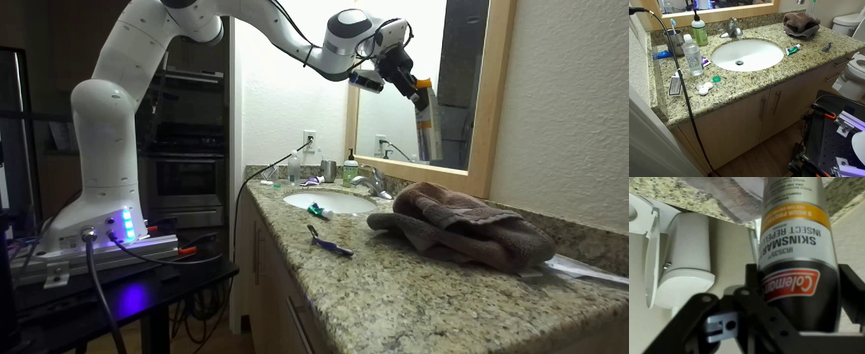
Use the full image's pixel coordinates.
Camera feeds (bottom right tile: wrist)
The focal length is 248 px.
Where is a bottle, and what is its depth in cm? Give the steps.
Position in the image: (795, 225)
Edges: (758, 249), (832, 236)
Size in pixels = sqrt((832 - 758)^2 + (249 - 236)^2) = 75 px
Real size ≈ 4.9 cm
Distance = focal length * real size / size in pixels = 248 * 4.9 / 75 = 16.2 cm
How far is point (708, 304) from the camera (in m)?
0.112
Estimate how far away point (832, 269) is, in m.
0.146
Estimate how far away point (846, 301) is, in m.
0.148
